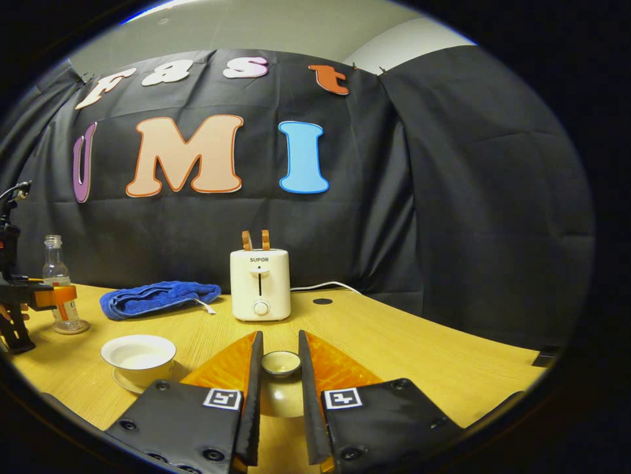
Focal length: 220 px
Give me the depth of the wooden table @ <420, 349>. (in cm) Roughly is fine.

27 cm

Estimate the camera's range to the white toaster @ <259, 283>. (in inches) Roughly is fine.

17 in

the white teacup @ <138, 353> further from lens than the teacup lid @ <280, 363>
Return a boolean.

true

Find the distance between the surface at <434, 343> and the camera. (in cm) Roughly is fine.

28 cm

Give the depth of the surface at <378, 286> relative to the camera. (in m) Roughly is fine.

0.76 m

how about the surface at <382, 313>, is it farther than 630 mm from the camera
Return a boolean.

false

